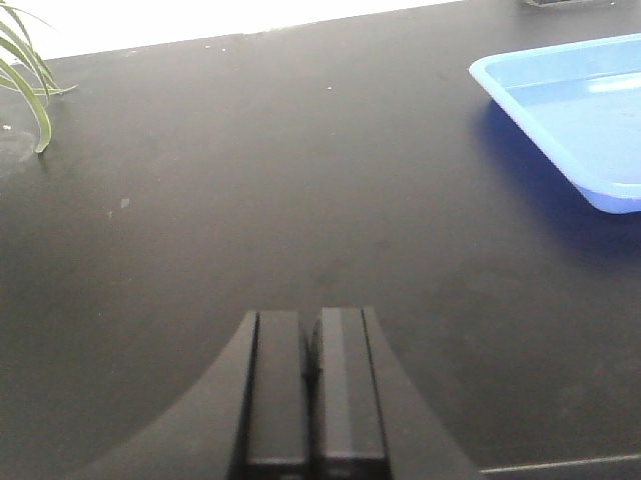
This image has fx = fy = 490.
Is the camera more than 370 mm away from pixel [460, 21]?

yes

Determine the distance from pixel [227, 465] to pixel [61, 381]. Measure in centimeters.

~25.3 cm

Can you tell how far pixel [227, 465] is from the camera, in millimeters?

~64 mm

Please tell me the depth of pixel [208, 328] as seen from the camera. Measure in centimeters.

~29.3 cm

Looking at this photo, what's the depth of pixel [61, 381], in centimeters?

~27.6 cm

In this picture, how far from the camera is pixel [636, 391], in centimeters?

~22.4 cm

